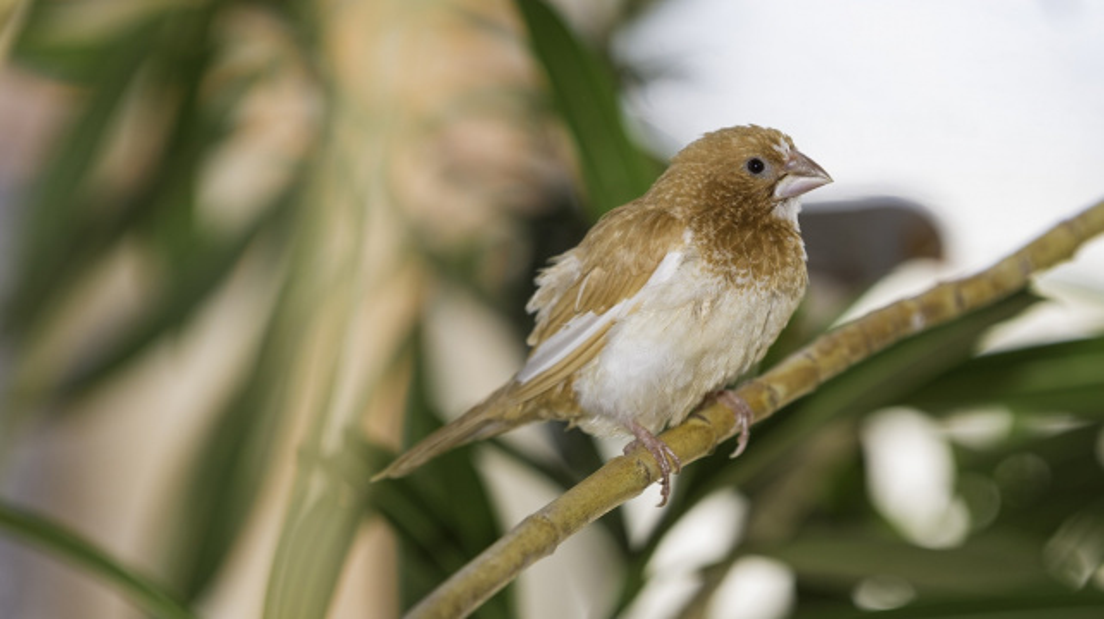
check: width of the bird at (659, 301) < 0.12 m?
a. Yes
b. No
a. Yes

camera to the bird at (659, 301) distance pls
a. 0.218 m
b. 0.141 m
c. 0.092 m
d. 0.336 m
d. 0.336 m

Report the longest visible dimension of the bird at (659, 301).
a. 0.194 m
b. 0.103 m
b. 0.103 m

